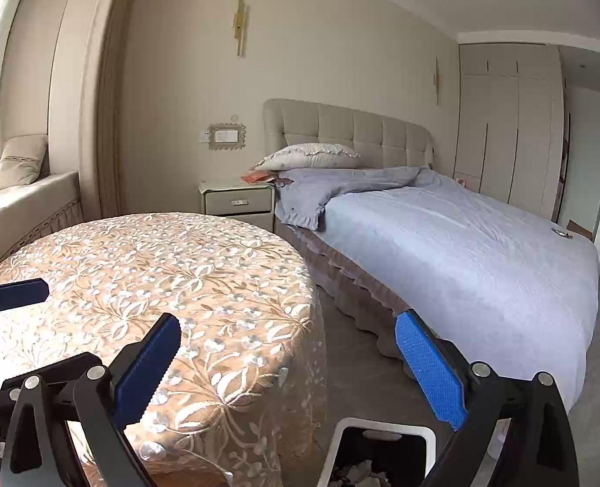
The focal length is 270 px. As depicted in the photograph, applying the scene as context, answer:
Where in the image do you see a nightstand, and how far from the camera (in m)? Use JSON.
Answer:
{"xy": [237, 199], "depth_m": 1.663}

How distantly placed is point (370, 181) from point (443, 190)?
75.6cm

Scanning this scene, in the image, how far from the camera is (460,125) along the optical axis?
2.826 m

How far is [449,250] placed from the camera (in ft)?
2.435

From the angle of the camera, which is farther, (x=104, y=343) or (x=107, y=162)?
(x=107, y=162)

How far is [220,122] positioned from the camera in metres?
1.742

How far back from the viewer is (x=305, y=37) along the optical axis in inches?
67.86

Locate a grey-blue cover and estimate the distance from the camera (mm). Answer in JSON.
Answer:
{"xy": [463, 239], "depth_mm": 820}

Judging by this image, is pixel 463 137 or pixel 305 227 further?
pixel 463 137

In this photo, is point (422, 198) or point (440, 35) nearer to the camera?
point (422, 198)

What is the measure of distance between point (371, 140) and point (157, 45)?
192.7 cm

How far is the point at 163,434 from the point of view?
0.164 metres

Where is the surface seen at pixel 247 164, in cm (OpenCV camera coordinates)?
(-39.6, -60.3, 195.2)

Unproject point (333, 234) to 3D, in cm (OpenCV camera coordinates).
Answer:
(15.1, -3.9, 120.9)

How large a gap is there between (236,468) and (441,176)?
2.622m

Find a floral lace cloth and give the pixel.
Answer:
(158, 270)

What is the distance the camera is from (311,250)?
1.429 metres

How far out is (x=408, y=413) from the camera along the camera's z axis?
0.702 m

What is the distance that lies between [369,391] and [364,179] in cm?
116.6

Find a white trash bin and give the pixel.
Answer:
(376, 468)

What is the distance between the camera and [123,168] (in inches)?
60.32

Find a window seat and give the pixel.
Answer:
[6, 199]
